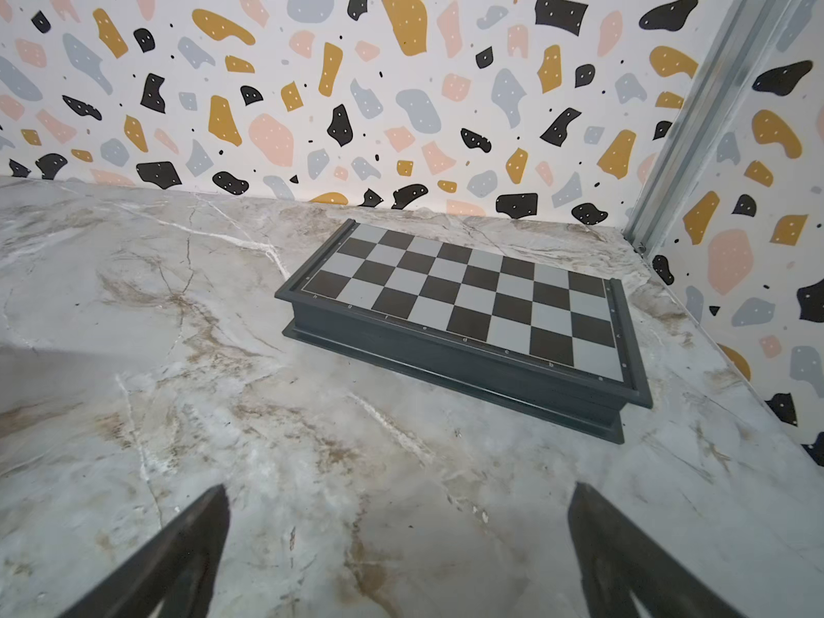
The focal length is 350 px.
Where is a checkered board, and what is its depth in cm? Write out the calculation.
Location: (526, 310)
Opposite edges: (320, 260), (614, 332)
Size in pixels = √((614 − 320)² + (332 − 260)²) = 303 px
Real size ≈ 22.5 cm
Depth = focal length × real size / size in pixels = 350 × 22.5 / 303 = 26.0 cm
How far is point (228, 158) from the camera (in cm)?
46.4
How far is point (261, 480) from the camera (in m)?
0.190
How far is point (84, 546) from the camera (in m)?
0.163
